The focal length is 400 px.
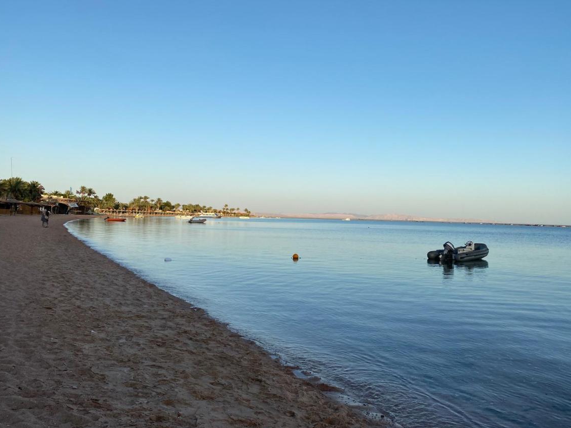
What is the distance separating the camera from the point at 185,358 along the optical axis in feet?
27.1

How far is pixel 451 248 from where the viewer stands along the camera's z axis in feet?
123

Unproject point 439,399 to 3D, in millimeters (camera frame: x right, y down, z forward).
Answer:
(2981, 3593, 7561)

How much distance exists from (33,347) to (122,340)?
181 centimetres

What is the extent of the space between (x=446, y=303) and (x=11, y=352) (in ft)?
55.0

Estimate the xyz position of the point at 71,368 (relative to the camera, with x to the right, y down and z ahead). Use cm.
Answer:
(-366, 264, 679)

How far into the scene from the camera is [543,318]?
50.0 ft

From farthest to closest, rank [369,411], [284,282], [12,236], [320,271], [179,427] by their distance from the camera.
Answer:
1. [12,236]
2. [320,271]
3. [284,282]
4. [369,411]
5. [179,427]

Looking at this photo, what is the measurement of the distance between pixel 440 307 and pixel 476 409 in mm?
10457

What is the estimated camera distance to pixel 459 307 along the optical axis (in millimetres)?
17349

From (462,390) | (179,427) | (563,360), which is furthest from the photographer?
(563,360)

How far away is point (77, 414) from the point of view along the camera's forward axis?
16.7 feet

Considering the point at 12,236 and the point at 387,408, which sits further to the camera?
the point at 12,236

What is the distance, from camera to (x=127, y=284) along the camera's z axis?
17435 mm

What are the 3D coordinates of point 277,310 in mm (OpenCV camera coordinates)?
(-313, 3706, 15137)

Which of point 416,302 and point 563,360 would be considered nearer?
point 563,360

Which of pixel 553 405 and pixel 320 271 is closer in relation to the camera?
pixel 553 405

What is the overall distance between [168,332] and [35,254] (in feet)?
58.7

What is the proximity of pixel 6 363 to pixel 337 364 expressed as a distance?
6581 mm

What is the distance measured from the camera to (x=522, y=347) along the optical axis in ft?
37.1

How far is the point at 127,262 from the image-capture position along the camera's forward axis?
89.3 ft

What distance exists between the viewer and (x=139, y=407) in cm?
560

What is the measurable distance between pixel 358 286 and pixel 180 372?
15.5m
